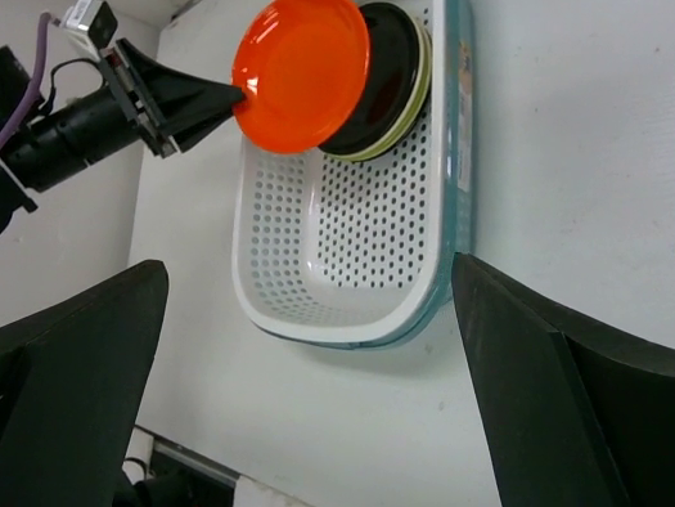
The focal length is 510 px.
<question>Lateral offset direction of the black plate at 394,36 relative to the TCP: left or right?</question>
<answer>Right</answer>
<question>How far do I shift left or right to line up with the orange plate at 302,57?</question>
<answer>Left: 1.5 cm</answer>
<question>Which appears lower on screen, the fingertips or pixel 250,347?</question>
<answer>Pixel 250,347</answer>
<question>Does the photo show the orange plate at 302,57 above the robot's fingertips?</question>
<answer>Yes</answer>
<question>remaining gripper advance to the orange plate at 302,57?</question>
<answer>About 31.1 cm</answer>
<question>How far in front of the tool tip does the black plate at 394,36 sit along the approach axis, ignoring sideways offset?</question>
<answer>About 32.0 cm</answer>
